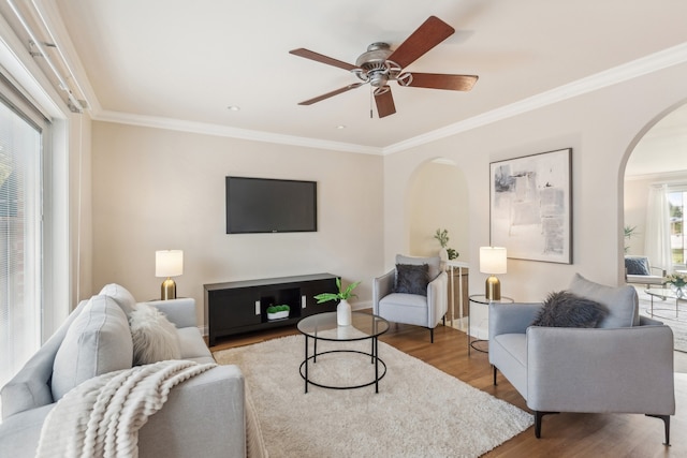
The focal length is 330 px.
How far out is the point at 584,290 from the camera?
2344 millimetres

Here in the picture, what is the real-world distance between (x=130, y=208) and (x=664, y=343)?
4525 millimetres

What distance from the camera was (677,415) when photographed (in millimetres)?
2188

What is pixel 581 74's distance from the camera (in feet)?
8.59

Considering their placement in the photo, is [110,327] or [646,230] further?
[646,230]

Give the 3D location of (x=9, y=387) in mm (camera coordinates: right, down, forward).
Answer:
(-1184, 563, 1158)

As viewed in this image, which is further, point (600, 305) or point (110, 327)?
point (600, 305)

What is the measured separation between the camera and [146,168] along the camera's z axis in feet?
11.8

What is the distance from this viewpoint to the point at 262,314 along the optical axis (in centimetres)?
388

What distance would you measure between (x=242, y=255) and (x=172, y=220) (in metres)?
0.89

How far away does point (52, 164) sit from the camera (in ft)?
7.66

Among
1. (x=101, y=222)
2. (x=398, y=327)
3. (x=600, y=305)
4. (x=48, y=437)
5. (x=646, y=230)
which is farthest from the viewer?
(x=646, y=230)

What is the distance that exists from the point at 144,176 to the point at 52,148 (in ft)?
4.15

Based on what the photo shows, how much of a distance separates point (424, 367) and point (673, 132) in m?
4.51

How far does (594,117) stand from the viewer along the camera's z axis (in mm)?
2729

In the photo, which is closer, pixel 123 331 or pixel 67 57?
pixel 123 331

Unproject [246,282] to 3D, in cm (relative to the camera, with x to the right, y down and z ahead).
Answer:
(-118, 65, 396)

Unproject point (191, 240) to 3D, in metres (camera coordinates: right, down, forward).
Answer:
(-1.78, 0.14, 3.82)

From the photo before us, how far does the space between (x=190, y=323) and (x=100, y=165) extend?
199cm

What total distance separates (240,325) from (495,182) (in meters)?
3.22

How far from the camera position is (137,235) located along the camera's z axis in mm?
3555

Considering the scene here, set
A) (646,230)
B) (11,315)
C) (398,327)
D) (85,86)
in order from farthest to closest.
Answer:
(646,230) → (398,327) → (85,86) → (11,315)

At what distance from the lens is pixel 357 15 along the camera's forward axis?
6.10 feet
